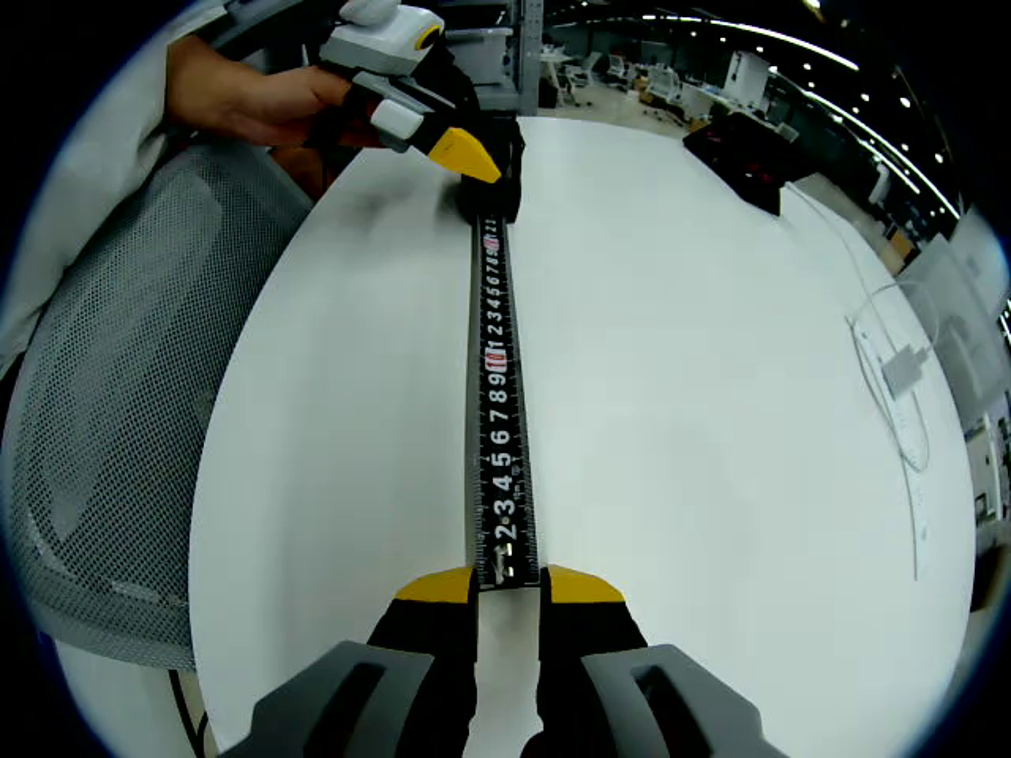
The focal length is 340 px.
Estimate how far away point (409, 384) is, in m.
0.169
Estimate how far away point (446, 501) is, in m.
0.144
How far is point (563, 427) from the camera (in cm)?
16.1
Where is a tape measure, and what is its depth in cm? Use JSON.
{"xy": [503, 529], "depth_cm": 12.0}
